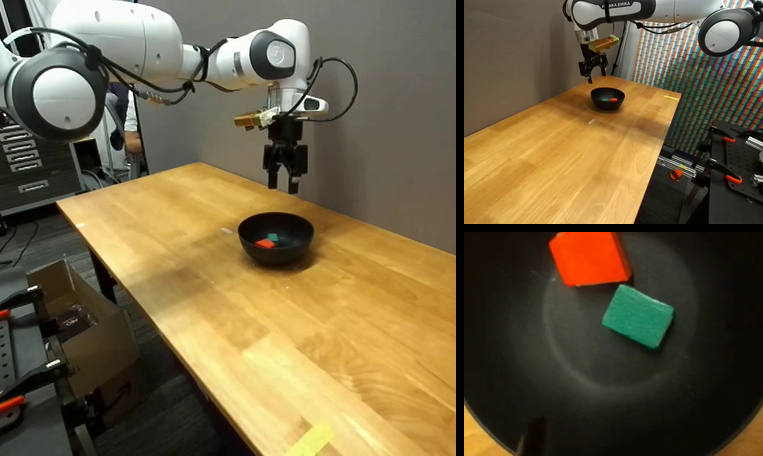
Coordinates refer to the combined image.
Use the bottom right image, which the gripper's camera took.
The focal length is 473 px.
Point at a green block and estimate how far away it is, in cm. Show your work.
Pixel: (638, 316)
Edges: (609, 303), (667, 331)
Apparent size = √((667 − 609)² + (331 − 303)²) = 64 px
True size ≈ 3.3 cm
Distance from the camera = focal length × true size ÷ apparent size = 473 × 3.3 ÷ 64 = 24.4 cm
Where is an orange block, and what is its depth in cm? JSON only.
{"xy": [590, 249], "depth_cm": 23.7}
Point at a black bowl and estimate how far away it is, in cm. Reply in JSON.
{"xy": [499, 355], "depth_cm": 26.8}
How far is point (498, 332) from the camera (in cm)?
26.9
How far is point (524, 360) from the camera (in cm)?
28.1
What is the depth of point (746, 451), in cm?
28.7
